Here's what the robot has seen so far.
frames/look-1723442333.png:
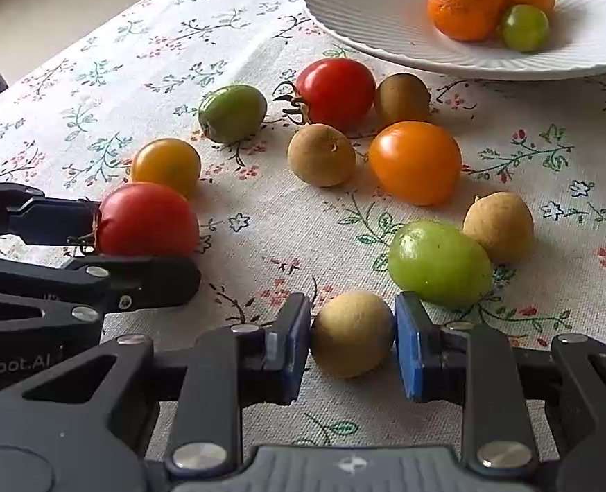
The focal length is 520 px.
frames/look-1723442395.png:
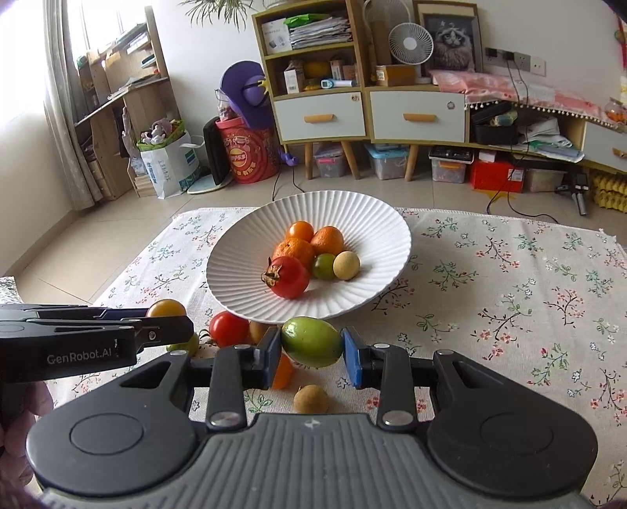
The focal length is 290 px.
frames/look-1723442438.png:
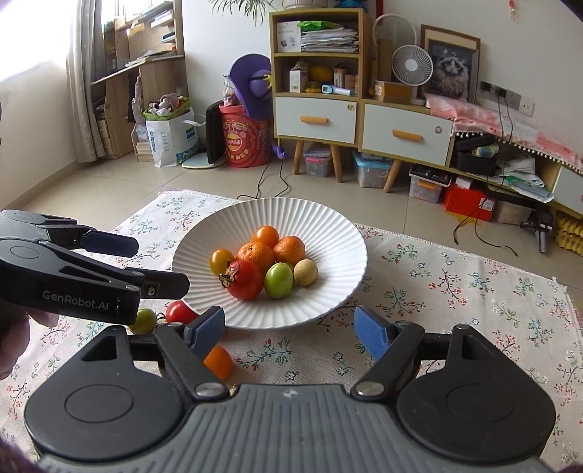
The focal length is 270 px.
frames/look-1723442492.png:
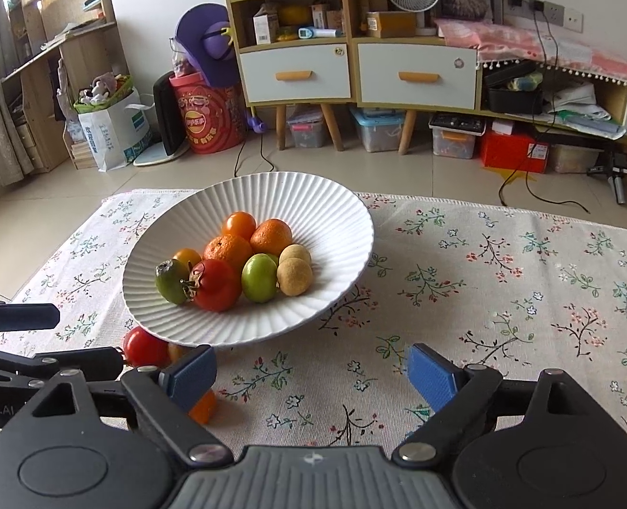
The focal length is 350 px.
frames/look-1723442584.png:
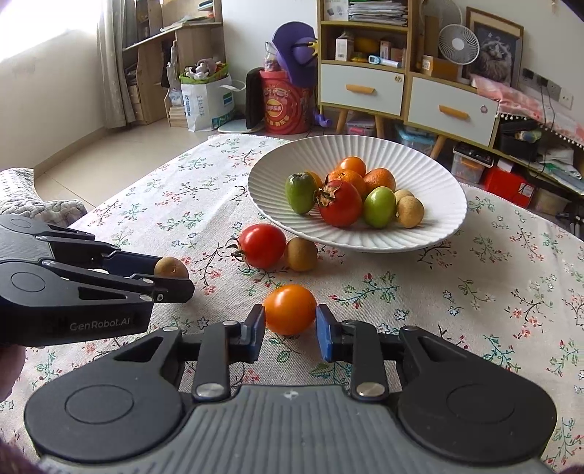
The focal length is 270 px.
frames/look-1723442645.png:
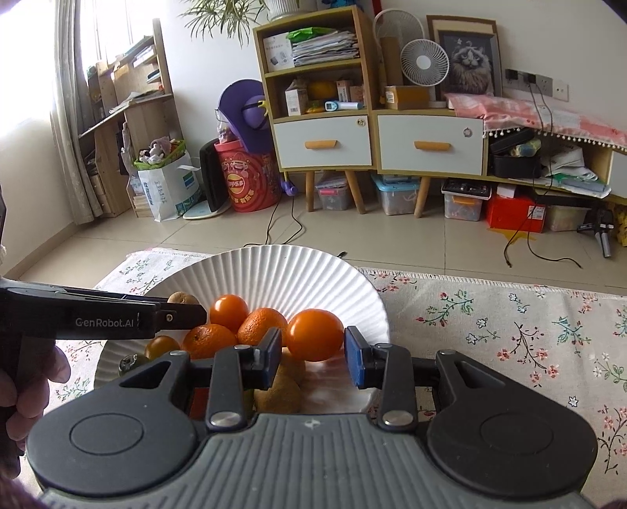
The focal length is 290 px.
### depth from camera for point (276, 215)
1233 mm

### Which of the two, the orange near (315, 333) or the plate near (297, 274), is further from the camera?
the plate

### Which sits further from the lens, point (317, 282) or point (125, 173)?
point (125, 173)

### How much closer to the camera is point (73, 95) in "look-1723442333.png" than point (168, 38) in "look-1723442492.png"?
969 mm

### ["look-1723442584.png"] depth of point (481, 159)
857 mm

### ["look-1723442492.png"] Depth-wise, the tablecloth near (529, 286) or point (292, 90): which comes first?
the tablecloth near (529, 286)

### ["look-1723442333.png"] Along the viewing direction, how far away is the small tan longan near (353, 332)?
147 mm

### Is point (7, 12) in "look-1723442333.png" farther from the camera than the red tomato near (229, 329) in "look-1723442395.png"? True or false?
true

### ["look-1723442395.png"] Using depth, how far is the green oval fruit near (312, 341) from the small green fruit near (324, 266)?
156 mm

